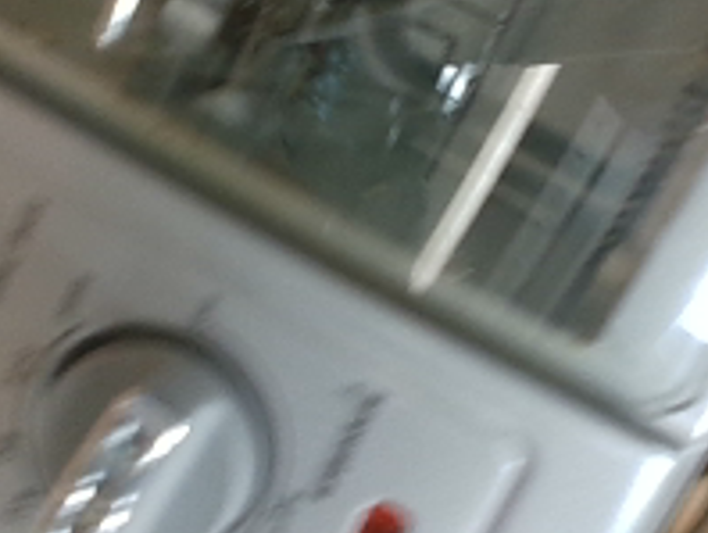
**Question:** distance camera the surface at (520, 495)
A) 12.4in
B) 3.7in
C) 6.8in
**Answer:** C

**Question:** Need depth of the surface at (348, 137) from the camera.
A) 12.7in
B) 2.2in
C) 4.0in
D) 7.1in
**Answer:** D

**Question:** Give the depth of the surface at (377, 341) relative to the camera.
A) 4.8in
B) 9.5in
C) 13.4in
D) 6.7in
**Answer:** D

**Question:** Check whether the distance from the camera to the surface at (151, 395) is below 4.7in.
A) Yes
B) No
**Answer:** B

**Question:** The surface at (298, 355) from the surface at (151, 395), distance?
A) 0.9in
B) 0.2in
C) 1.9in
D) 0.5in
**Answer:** A

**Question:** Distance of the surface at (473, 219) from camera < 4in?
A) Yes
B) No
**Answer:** B

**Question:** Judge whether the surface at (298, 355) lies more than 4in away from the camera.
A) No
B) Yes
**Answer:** B

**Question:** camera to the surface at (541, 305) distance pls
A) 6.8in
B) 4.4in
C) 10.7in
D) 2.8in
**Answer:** A

